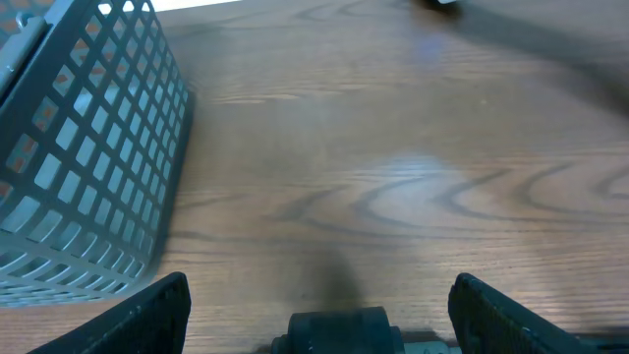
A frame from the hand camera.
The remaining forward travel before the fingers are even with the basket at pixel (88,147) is 186 millimeters.
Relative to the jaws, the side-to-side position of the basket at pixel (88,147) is 197 millimeters to the left.
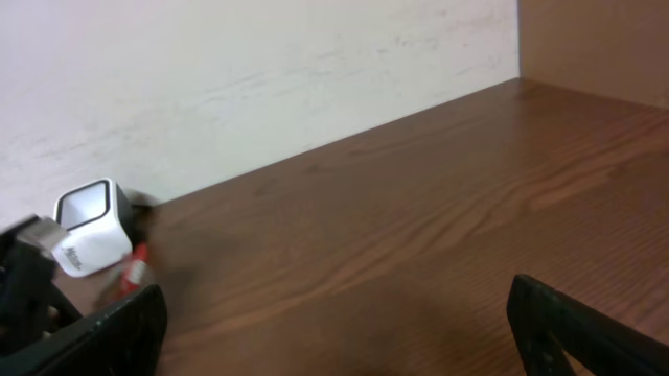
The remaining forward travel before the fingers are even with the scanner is 290 millimeters.
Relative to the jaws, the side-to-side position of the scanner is 307 millimeters to the left.
